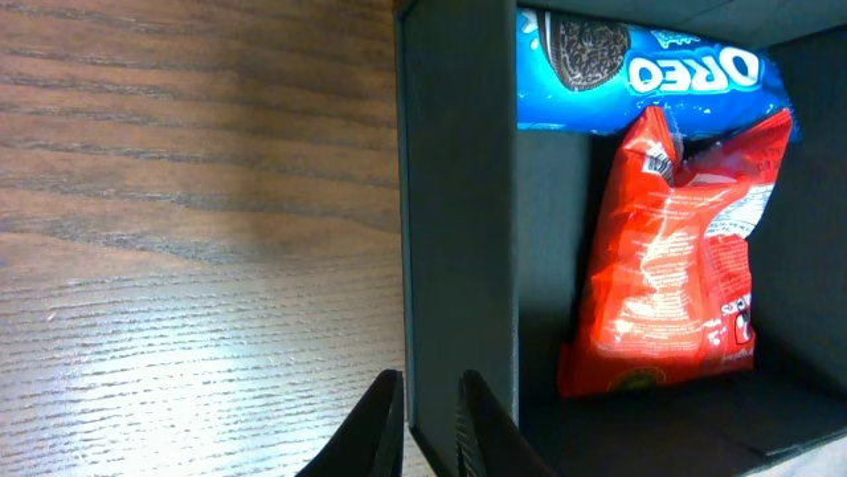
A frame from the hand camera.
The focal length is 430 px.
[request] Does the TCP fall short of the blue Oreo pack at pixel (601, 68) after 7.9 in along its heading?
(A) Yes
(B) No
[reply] (B)
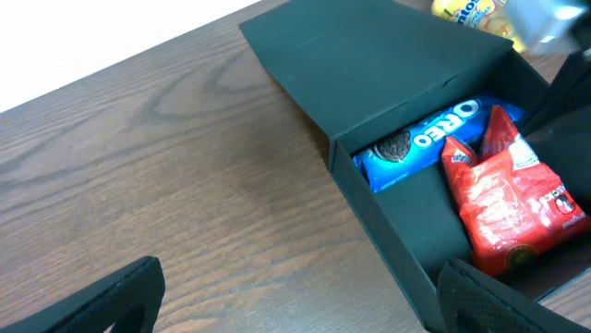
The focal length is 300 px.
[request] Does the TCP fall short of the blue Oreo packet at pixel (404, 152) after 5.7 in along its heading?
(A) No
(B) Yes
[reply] (B)
